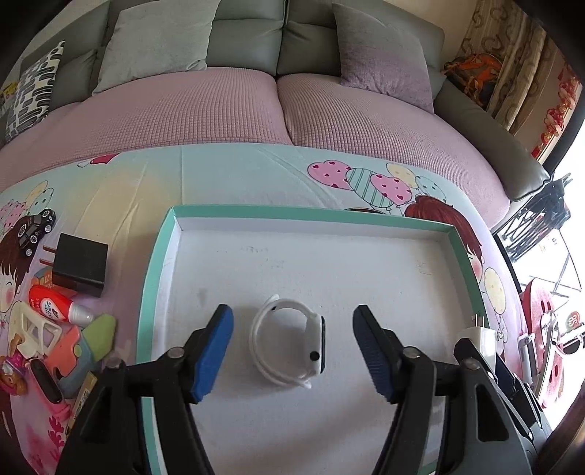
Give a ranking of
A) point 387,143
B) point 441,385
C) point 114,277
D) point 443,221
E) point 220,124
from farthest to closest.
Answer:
point 387,143 > point 220,124 > point 443,221 > point 114,277 > point 441,385

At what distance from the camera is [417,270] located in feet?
0.667

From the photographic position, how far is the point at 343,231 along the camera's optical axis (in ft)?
0.666

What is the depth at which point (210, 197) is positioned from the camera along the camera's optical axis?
0.208 metres

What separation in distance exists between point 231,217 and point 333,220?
8.6cm

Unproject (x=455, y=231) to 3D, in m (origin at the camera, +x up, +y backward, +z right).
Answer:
(0.023, -0.206, 0.187)

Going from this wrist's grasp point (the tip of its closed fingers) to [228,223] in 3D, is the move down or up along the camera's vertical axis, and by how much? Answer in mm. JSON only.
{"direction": "up", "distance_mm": 58}

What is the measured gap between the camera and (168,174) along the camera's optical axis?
0.712 feet

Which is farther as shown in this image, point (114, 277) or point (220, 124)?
point (220, 124)

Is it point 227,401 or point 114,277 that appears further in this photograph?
point 114,277

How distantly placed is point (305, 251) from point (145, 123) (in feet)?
1.201

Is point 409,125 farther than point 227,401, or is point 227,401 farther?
point 409,125

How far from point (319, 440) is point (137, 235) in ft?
0.744

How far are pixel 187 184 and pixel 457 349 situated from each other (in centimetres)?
29.7

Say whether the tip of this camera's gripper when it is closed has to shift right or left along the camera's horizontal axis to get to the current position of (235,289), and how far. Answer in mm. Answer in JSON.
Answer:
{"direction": "left", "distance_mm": 43}

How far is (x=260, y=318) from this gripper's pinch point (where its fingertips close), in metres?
0.023

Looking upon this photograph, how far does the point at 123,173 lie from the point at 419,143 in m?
0.549

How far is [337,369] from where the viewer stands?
146mm

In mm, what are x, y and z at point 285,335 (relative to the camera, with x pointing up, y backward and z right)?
(-60, -153, -5)

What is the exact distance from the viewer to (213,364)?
0.271ft

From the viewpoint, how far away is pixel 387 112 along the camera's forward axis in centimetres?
44.7

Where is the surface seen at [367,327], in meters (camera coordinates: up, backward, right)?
(-0.034, -0.093, 0.034)

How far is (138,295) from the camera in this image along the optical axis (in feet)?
0.491

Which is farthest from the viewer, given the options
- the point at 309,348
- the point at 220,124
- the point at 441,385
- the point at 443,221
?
the point at 220,124

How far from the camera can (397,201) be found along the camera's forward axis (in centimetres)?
25.2

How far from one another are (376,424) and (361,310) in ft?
0.359

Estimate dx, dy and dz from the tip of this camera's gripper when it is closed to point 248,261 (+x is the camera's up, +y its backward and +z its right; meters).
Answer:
(0.027, -0.048, -0.034)
